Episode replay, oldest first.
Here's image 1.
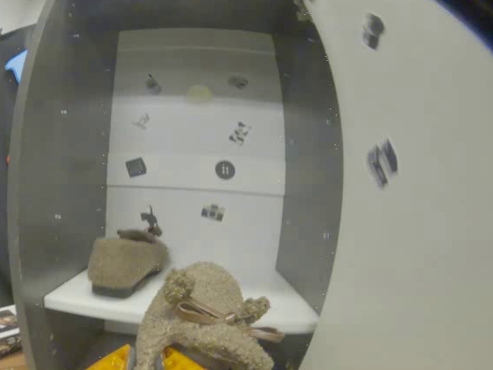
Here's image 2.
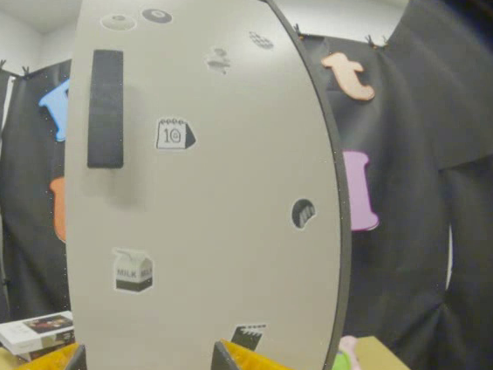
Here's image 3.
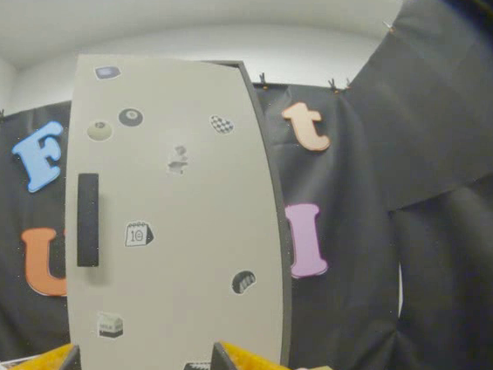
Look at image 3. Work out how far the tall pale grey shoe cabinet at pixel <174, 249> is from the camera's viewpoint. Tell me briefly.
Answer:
36.9 centimeters, roughly.
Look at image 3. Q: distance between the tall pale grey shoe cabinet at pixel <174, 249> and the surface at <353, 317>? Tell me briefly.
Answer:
93.2 centimeters or so.
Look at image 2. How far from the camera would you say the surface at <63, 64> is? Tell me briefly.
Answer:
Roughly 101.3 centimeters from the viewpoint.
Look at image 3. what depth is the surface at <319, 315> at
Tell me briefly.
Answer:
Maybe 95.8 centimeters.
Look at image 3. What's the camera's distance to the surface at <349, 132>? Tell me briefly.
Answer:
Close to 125.5 centimeters.
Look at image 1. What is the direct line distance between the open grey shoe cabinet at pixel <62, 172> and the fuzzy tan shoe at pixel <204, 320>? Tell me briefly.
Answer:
About 31.1 centimeters, straight-line.
